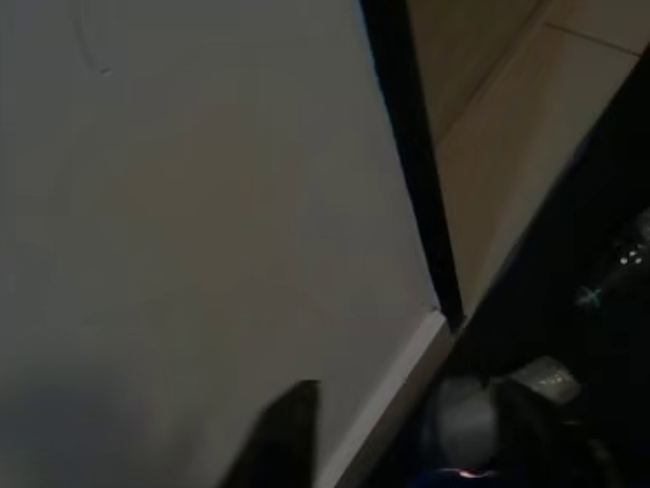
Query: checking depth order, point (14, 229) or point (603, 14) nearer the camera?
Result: point (14, 229)
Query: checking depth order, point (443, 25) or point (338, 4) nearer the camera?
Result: point (338, 4)
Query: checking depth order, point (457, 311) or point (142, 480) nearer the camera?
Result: point (142, 480)
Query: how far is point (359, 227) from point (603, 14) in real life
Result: 24 inches
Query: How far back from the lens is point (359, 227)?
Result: 17 inches
